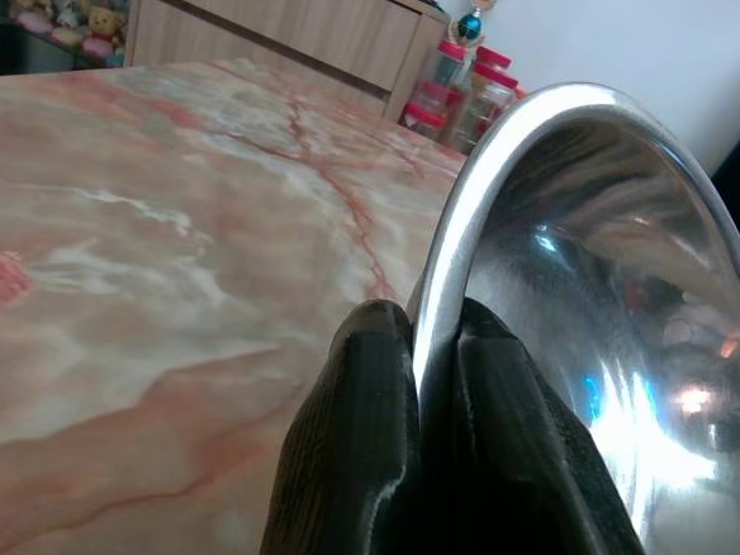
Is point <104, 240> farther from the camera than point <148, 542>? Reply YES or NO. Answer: YES
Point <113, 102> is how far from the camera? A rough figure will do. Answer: About 43 cm from the camera.
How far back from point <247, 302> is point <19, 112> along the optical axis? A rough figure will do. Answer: 8 cm, approximately.
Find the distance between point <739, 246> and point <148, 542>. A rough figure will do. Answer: The distance is about 21 cm.
